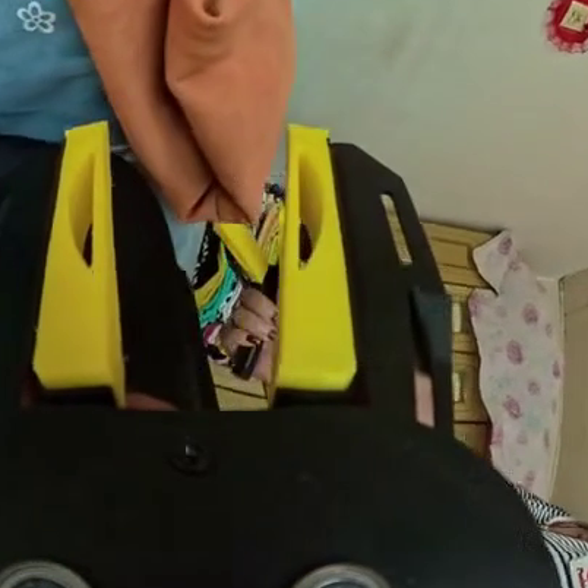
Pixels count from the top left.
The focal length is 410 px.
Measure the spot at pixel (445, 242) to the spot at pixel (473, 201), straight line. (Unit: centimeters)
31.9 centimeters

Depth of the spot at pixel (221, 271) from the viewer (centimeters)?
109.9 centimeters

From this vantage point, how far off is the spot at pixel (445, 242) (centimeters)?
262.3 centimeters

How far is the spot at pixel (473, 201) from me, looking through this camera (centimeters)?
242.5 centimeters

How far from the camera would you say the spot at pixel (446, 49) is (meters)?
1.401 meters

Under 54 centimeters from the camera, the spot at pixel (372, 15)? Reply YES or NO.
NO

